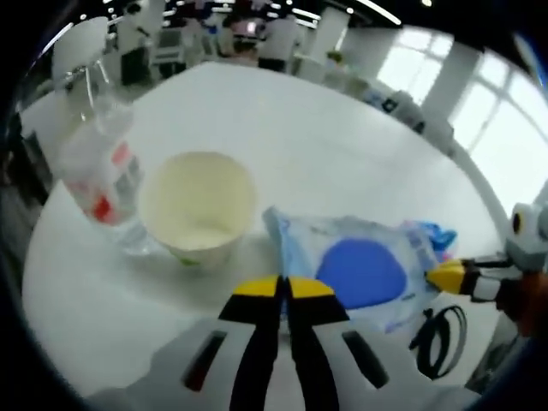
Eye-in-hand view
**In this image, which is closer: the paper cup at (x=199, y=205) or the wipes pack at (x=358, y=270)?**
The paper cup.

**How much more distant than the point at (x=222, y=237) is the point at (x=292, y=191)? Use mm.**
139 millimetres.

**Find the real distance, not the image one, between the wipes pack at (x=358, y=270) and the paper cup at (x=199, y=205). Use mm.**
135 millimetres.

